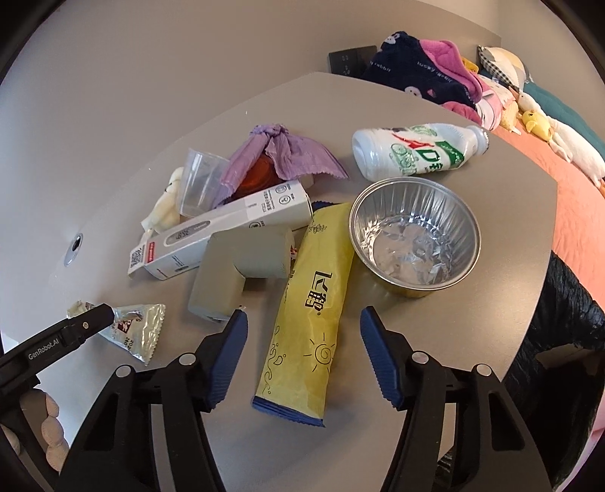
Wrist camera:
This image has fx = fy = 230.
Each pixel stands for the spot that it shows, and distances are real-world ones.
Distance from the spot at pixel (x=252, y=288) to the spot at pixel (x=271, y=139)? Answer in a sentence. -> Measured point to point, the spot at pixel (x=271, y=139) and the spot at pixel (x=252, y=288) are 0.137 m apart.
how much deeper in the frame is the spot at pixel (x=271, y=139) than the spot at pixel (x=458, y=355)
Answer in a sentence. -> The spot at pixel (x=271, y=139) is farther from the camera than the spot at pixel (x=458, y=355) by 0.085 m.
Does the spot at pixel (x=252, y=288) sit beyond the 0.067 m mark from the camera? -> yes
